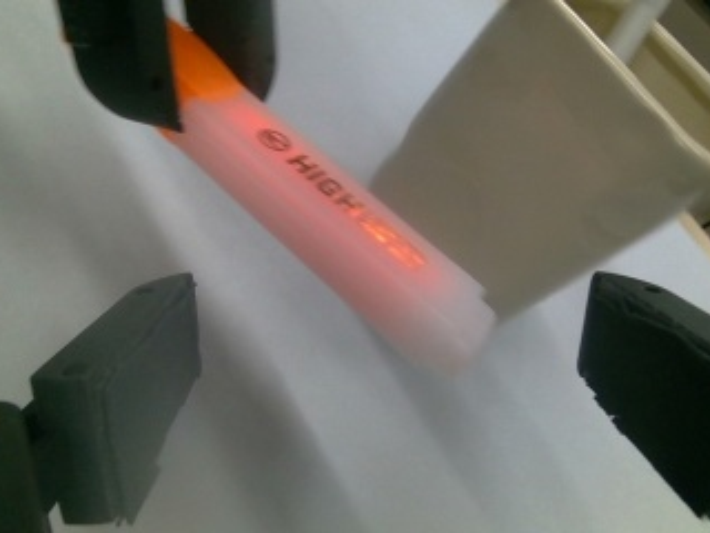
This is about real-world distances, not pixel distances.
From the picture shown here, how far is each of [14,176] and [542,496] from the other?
0.689 feet

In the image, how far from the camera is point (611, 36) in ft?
0.557

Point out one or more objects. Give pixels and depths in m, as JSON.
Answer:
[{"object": "highlighter", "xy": [438, 312], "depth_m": 0.097}, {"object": "holder", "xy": [564, 156], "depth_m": 0.134}]

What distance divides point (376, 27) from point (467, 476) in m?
0.267

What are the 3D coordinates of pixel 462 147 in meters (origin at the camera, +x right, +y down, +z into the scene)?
(0.035, -0.039, 0.158)

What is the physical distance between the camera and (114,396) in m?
0.062

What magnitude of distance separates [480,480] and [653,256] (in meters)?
0.237

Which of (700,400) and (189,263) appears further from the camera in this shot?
(189,263)

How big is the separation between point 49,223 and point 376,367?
115 mm

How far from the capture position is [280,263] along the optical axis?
0.177m

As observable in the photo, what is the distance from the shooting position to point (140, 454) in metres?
0.070

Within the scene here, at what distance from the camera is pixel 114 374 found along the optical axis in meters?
0.063

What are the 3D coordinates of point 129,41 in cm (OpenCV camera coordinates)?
(-4.2, -4.2, 8.9)

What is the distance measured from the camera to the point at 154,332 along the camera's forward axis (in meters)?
0.075

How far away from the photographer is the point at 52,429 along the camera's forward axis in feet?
0.198

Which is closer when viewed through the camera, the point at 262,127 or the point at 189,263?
the point at 262,127

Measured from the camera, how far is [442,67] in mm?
322

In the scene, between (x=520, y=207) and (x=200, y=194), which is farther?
(x=200, y=194)
